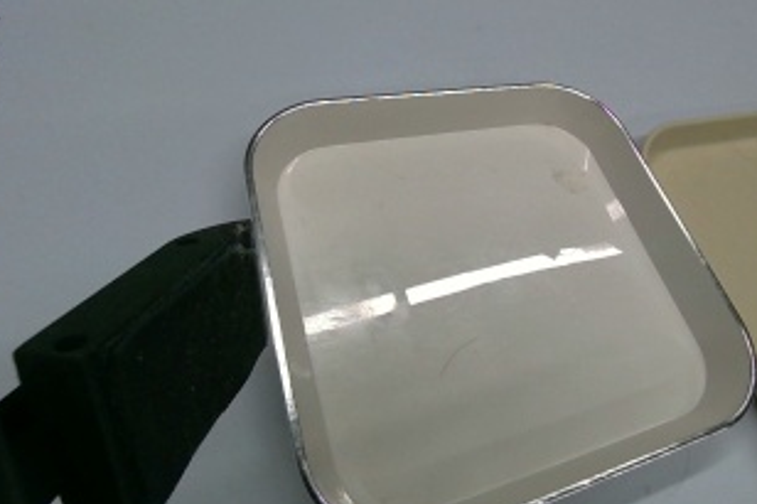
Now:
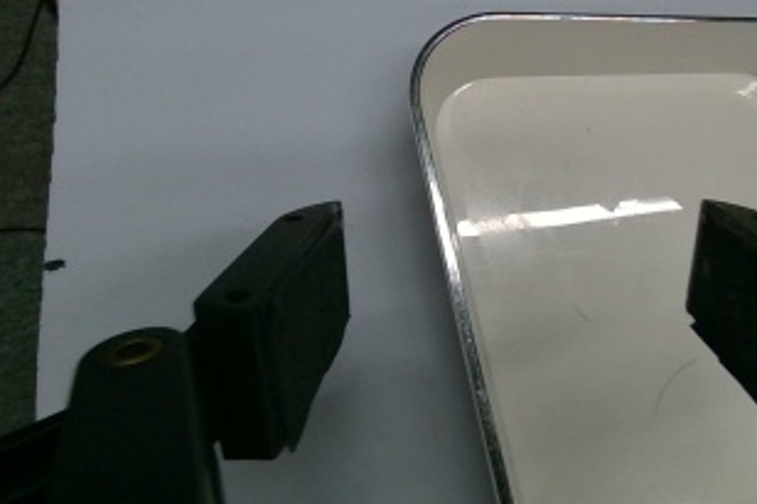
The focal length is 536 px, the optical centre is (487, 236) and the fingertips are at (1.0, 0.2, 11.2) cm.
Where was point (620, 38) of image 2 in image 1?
[418, 109]
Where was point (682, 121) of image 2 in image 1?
[480, 165]
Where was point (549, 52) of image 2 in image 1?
[364, 125]
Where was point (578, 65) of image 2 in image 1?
[393, 131]
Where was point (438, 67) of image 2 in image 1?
[268, 149]
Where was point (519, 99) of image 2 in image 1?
[345, 162]
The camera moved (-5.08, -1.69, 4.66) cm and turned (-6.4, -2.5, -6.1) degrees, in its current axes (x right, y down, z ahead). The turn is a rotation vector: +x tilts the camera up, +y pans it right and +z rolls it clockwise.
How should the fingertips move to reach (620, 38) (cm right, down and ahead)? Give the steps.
Same point in image 1: (418, 109)
Lens distortion: small
Corrected for the turn = (418, 109) rotated by (6.4, 2.5, 6.1) degrees = (457, 39)
Parallax in x = 457 - 620 = -163 px
Pixels from centre = 457 - 487 = -30 px
Depth = (focal length · move right - pixels from centre · move ahead) / parallax = (536 · (-5.08) - (-30) · 4.66) / (-163) = (-2722.88 - (-139.8)) / (-163) = -2583.08 / (-163) = 15.8 cm
Right of the camera = (x - centre x) · depth / focal length = (620 - 487) · 15.8 / 536 = 3.9 cm
Down from the camera = (y - centre y) · depth / focal length = (38 - 236) · 15.8 / 536 = -5.8 cm
From the fingertips = (right, down, depth) - fingertips = (3.9, -5.8, 15.8) - (1.0, 0.2, 11.2) = (2.9, -6.0, 4.6) cm
Between the fingers? no
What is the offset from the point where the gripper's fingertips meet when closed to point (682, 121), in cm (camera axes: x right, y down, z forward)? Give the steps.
Same point in image 1: (480, 165)
Lens distortion: small
Corrected for the turn = (480, 165) rotated by (6.4, 2.5, 6.1) degrees = (514, 104)
Parallax in x = 514 - 682 = -168 px
Pixels from centre = 514 - 487 = 27 px
Depth = (focal length · move right - pixels from centre · move ahead) / parallax = (536 · (-5.08) - 27 · 4.66) / (-168) = (-2722.88 - 125.82) / (-168) = -2848.7 / (-168) = 17.0 cm
Right of the camera = (x - centre x) · depth / focal length = (682 - 487) · 17.0 / 536 = 6.2 cm
Down from the camera = (y - centre y) · depth / focal length = (121 - 236) · 17.0 / 536 = -3.6 cm
From the fingertips = (right, down, depth) - fingertips = (6.2, -3.6, 17.0) - (1.0, 0.2, 11.2) = (5.2, -3.8, 5.8) cm
Between the fingers? no
